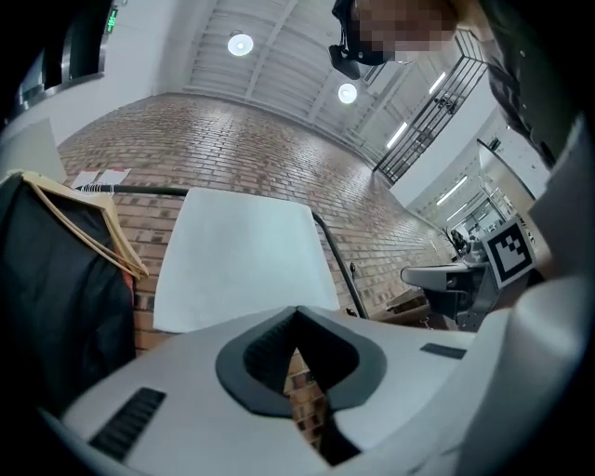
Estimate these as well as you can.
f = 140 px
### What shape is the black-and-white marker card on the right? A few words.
Square, seen at a tilt

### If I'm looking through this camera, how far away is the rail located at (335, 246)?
47.5 centimetres.

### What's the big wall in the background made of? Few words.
Brown brick

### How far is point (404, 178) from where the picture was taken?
266.1 centimetres.

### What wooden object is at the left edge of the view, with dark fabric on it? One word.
Hanger

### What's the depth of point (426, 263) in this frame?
150.8 centimetres.

